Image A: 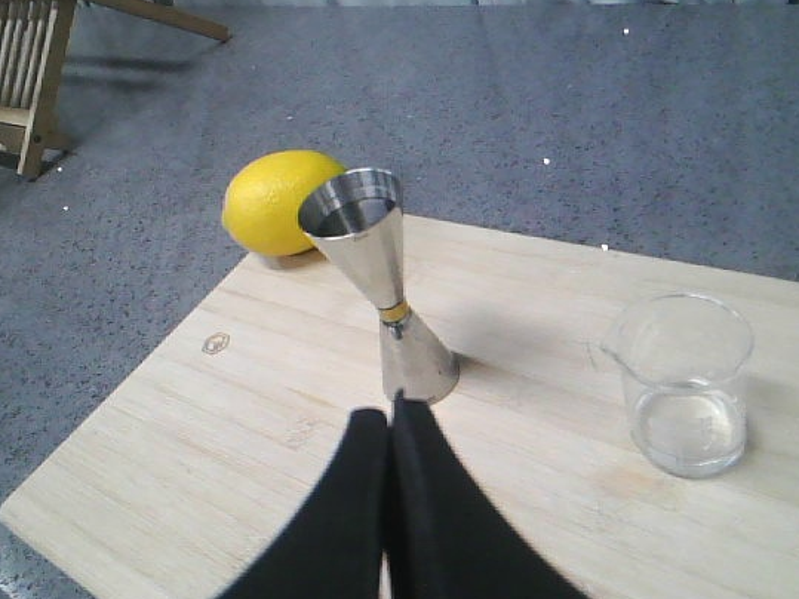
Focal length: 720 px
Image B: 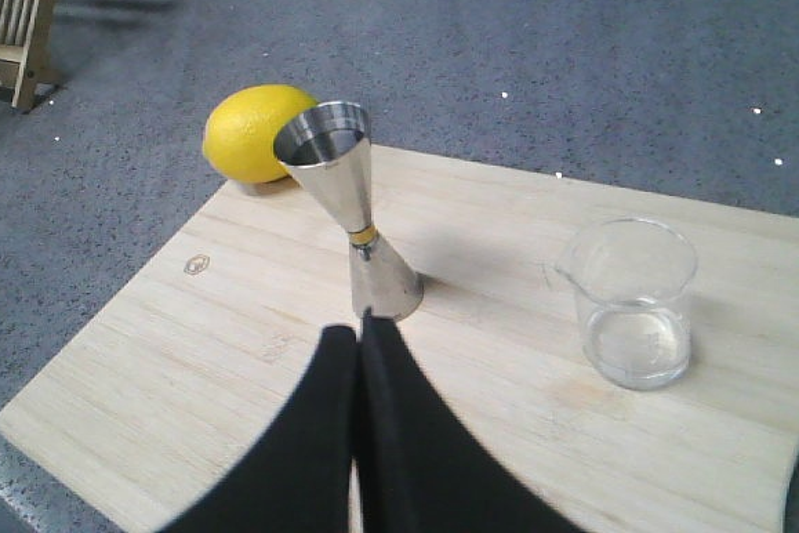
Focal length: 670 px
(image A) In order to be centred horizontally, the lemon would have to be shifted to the right.
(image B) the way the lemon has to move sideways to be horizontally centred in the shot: right.
